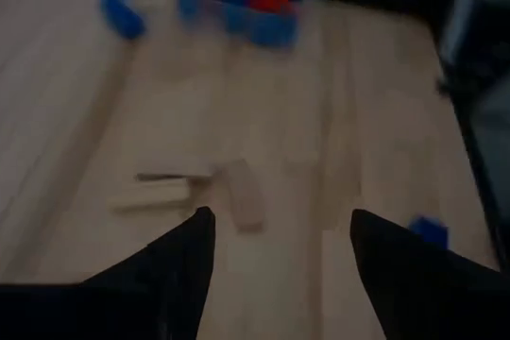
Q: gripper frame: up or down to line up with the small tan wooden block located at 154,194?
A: down
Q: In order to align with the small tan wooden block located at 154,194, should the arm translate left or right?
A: left
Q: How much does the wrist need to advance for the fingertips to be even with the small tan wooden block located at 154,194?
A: approx. 174 millimetres
